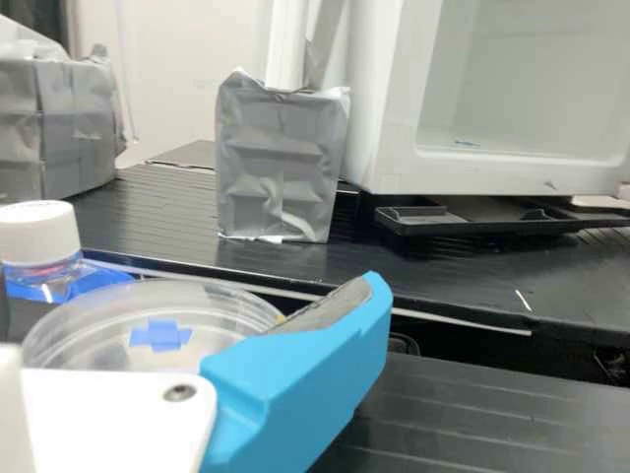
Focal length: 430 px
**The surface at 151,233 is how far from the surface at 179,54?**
90.8 cm

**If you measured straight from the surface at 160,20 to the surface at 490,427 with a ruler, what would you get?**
117.9 cm

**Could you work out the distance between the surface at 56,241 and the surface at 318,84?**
26.9 cm

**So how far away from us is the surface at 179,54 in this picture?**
108.7 cm

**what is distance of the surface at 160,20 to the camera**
106.8 cm

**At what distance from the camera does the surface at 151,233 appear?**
33.2 cm

